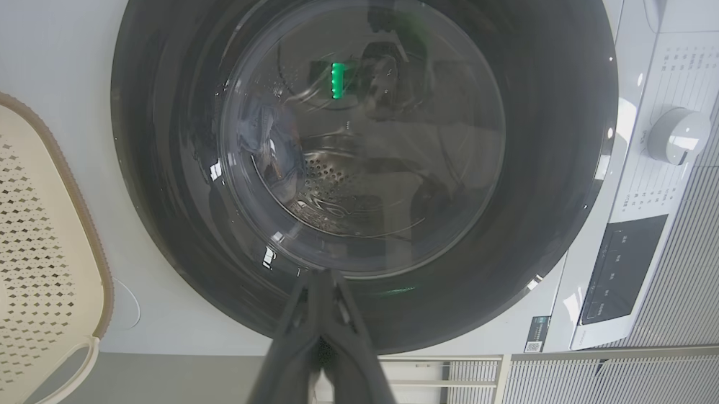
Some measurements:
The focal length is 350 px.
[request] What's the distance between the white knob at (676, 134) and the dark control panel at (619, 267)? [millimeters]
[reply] Best guess: 168 mm.
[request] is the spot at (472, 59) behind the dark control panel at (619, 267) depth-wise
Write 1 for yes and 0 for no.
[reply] 0
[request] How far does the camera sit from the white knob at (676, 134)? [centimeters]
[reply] Around 37.4 cm.
